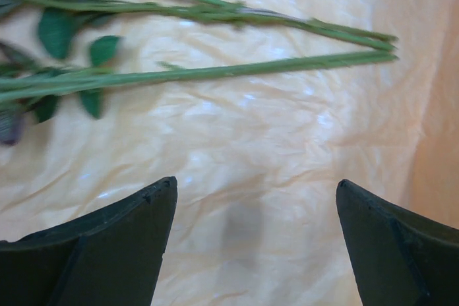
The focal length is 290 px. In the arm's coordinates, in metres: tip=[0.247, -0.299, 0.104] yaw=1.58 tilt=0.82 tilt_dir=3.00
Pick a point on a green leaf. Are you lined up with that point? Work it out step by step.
Green leaf: at (105, 45)
Spot straight below the gripper: (240, 166)
Error right in the picture ≈ -0.096 m
Error up in the picture ≈ 0.089 m
Picture right, in the arm's axes = (cos(yaw), sin(yaw)) = (cos(1.58), sin(1.58)) = (-0.009, 1.000)
Picture up, in the arm's axes = (-sin(yaw), cos(yaw)) = (-1.000, -0.009)
Move = error right × picture right + error up × picture up = -0.096 × (-0.009, 1.000) + 0.089 × (-1.000, -0.009) = (-0.088, -0.097) m
Target = tip + move = (0.247, -0.299) + (-0.088, -0.097) = (0.159, -0.396) m
Distance to move = √((-0.088)² + (-0.097)²) = 0.131 m
Lined up (within 0.02 m)? 0.131 ≥ 0.02, so no
